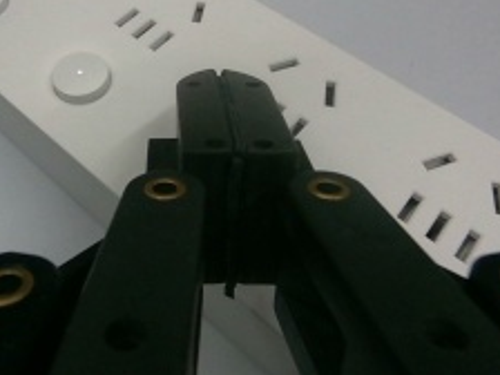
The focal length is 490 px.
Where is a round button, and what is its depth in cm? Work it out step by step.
Pixel: (81, 70)
Endpoints: (52, 79), (110, 79)
Size in the image = 110 − 52 = 58 px
Physical size ≈ 1.4 cm
Distance from the camera = focal length × physical size / size in the image = 490 × 1.4 / 58 = 11.8 cm
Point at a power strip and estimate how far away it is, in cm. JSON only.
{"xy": [65, 16], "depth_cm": 13.5}
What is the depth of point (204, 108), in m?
0.094
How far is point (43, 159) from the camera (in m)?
0.134
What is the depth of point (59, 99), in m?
0.120
